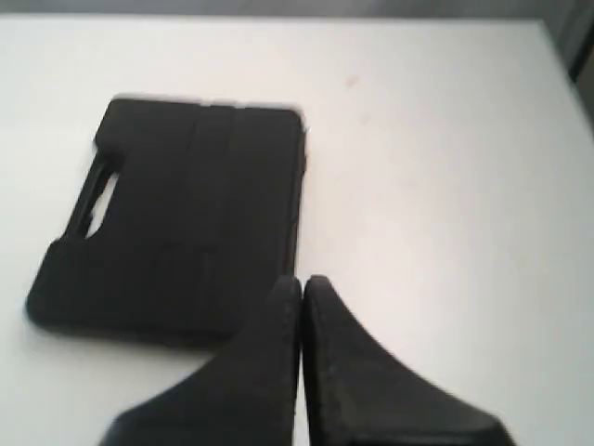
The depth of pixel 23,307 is 44.1 centimeters.
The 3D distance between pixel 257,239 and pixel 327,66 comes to 32.7 centimeters.
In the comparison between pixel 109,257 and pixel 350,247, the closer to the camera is pixel 109,257.
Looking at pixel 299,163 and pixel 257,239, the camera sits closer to pixel 257,239.
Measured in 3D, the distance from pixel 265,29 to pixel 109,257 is 43.3 centimeters.
